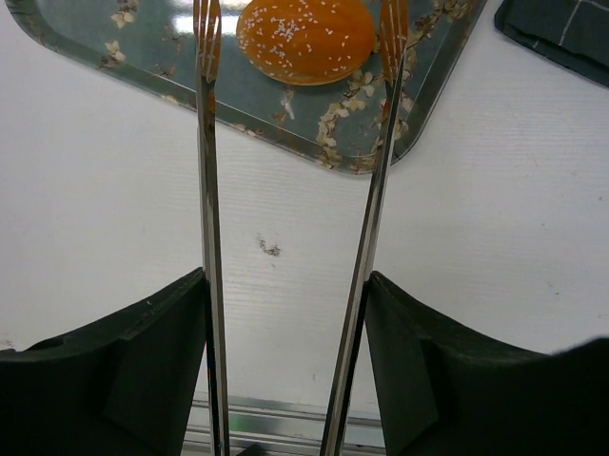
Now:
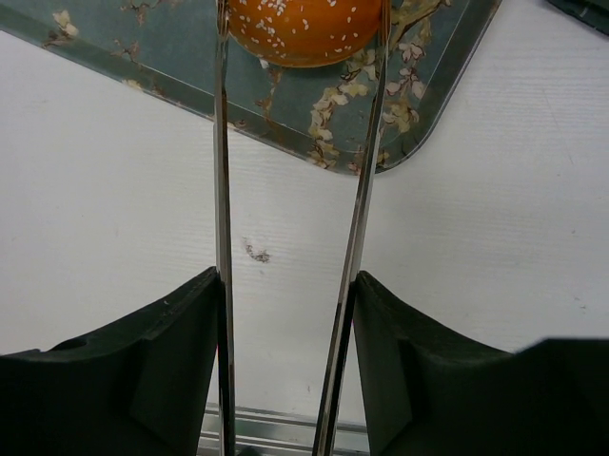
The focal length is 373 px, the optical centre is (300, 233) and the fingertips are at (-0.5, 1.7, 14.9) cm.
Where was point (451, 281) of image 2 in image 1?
[441, 272]
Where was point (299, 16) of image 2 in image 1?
[304, 42]
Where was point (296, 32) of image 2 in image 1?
[301, 55]
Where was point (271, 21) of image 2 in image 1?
[282, 46]
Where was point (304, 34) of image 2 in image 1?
[308, 56]
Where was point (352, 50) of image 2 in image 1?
[347, 70]
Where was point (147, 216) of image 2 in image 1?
[172, 215]
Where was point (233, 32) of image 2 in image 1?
[249, 57]
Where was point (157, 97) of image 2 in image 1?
[190, 109]
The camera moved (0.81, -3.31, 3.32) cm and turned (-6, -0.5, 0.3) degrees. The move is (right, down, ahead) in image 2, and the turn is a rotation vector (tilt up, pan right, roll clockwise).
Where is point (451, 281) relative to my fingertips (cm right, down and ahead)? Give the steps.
In image 1: (441, 272)
Lens distortion: small
With the camera's turn undone = (441, 272) rotated by (6, 0.5, -0.3) degrees = (444, 232)
Shift in y = 232 - 281 = -49 px
Pixels from centre = 232 - 233 = -1 px
Depth = (focal length × move down - pixels from centre × move ahead) / shift = (373 × (-3.31) - (-1) × 3.32) / (-49) = (-1234.63 - (-3.32)) / (-49) = -1231.31 / (-49) = 25.1 cm
Right of the camera = (x - centre x) × depth / focal length = (451 - 300) × 25.1 / 373 = 10.2 cm
Down from the camera = (y - centre y) × depth / focal length = (281 - 233) × 25.1 / 373 = 3.2 cm
Offset = (right, down, depth) - fingertips = (10.2, 3.2, 25.1) - (-0.5, 1.7, 14.9) = (10.7, 1.5, 10.2) cm
Between the fingers? no
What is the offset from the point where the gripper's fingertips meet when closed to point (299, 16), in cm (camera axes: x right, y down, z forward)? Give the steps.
In image 1: (304, 42)
Lens distortion: small
With the camera's turn undone = (304, 42) rotated by (6, 0.5, -0.3) degrees = (306, -10)
Shift in y = -10 - 16 = -26 px
Pixels from centre = -10 - 233 = -243 px
Depth = (focal length × move down - pixels from centre × move ahead) / shift = (373 × (-3.31) - (-243) × 3.32) / (-26) = (-1234.63 - (-806.76)) / (-26) = -427.87 / (-26) = 16.5 cm
Right of the camera = (x - centre x) × depth / focal length = (299 - 300) × 16.5 / 373 = 0.0 cm
Down from the camera = (y - centre y) × depth / focal length = (16 - 233) × 16.5 / 373 = -9.6 cm
Offset = (right, down, depth) - fingertips = (0.0, -9.6, 16.5) - (-0.5, 1.7, 14.9) = (0.5, -11.3, 1.6) cm
Between the fingers? no
